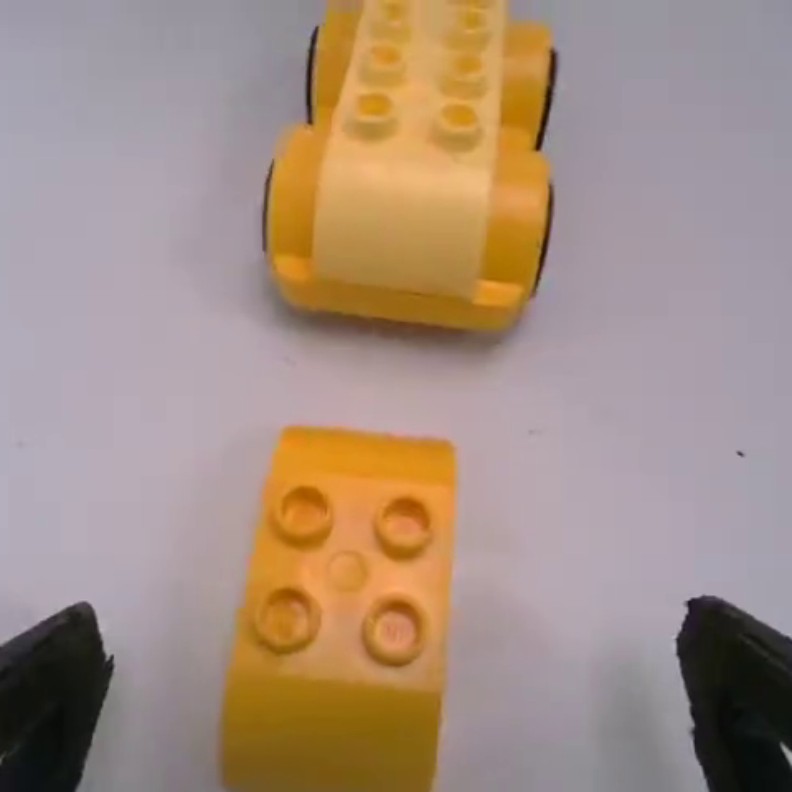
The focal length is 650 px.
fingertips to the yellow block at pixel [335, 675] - 1.0 centimeters.
